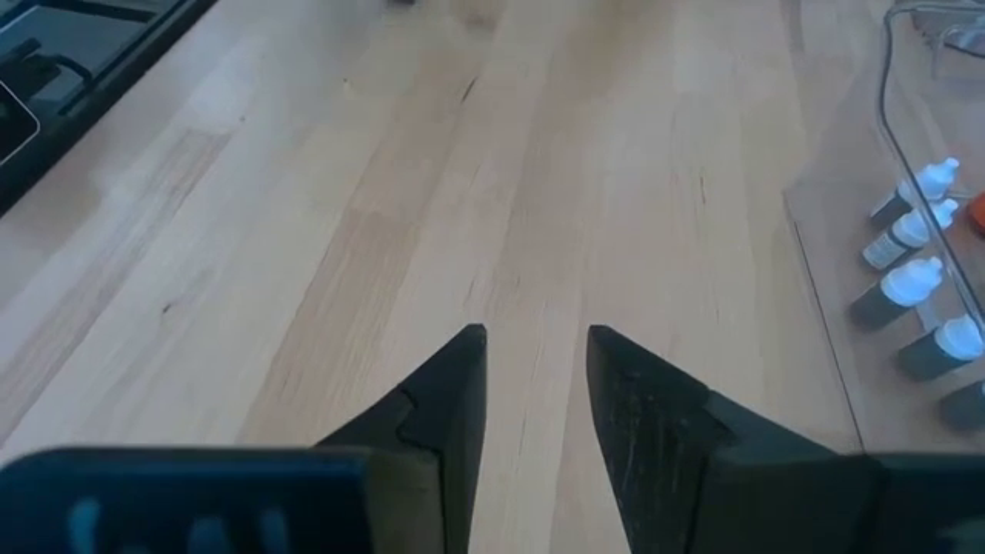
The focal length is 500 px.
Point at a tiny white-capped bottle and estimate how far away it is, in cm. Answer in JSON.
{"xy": [934, 177], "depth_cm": 26.0}
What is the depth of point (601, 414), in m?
0.10
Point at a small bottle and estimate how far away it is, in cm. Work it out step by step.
Location: (908, 285)
Edge pixels: (886, 275), (909, 309)
Size in the image = √((909 − 886)² + (309 − 275)²) = 41 px
Real size ≈ 1.8 cm
Distance from the camera = focal length × real size ÷ size in the image = 500 × 1.8 ÷ 41 = 22.0 cm
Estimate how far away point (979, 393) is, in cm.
22.1
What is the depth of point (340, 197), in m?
0.29
